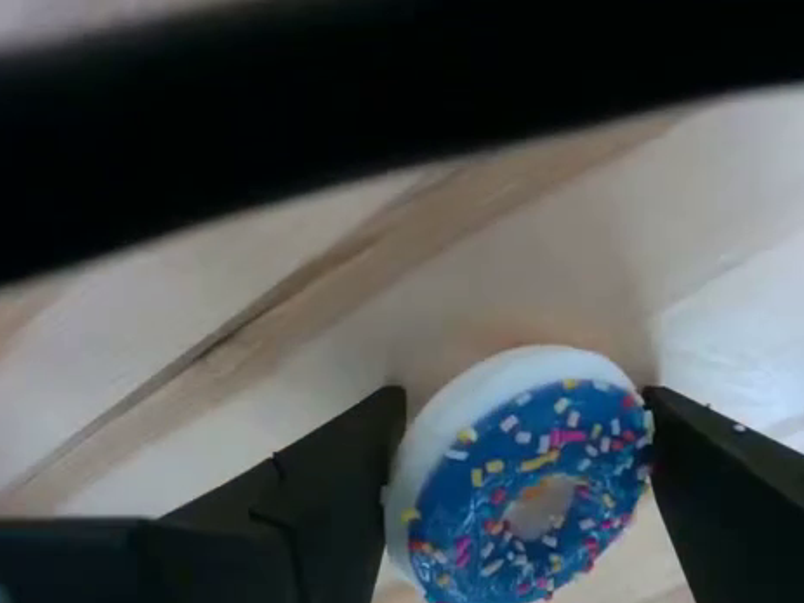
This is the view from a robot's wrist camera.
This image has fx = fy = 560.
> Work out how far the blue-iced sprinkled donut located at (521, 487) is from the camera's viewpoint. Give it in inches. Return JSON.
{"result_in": 3.4}
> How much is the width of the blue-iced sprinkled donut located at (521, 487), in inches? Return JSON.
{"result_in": 1.9}
